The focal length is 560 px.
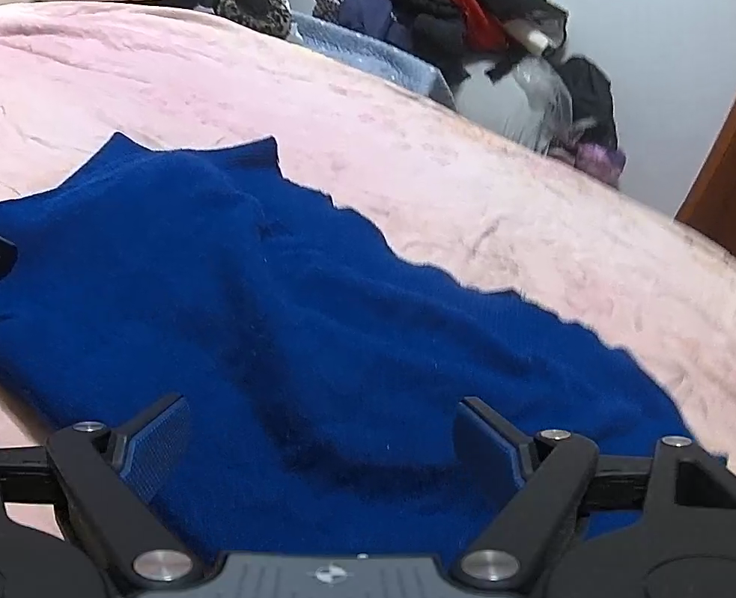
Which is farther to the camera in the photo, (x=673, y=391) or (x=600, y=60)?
(x=600, y=60)

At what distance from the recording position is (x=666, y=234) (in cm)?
67.9

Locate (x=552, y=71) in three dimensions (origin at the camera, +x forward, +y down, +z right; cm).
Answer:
(184.9, -82.3, 69.2)

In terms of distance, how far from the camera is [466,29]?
5.879 feet

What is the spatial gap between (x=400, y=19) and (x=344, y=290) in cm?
169.9

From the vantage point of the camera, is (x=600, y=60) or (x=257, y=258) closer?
(x=257, y=258)

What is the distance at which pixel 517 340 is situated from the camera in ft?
1.105

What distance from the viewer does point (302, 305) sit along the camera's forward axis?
0.918ft

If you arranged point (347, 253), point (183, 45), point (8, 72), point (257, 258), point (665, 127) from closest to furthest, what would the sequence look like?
point (257, 258), point (347, 253), point (8, 72), point (183, 45), point (665, 127)

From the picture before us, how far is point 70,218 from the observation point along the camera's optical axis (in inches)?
10.63

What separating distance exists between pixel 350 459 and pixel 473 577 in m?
0.163

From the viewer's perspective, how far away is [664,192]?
7.208 feet

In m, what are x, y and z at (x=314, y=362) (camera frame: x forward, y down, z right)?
(0.245, 0.028, -0.023)

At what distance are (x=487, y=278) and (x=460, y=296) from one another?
2.49 inches

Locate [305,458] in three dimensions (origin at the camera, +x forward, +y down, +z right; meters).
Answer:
(0.217, 0.064, -0.024)

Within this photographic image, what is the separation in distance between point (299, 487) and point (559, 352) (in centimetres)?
20.4

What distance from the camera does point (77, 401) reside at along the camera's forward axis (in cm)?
20.3

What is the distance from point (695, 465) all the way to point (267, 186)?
0.354 m

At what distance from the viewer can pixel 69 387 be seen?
207 millimetres

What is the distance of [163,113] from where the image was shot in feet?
1.530

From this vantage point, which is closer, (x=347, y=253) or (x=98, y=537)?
(x=98, y=537)

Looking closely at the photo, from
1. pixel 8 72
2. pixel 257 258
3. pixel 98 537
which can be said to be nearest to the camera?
pixel 98 537

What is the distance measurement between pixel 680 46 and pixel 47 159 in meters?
2.420
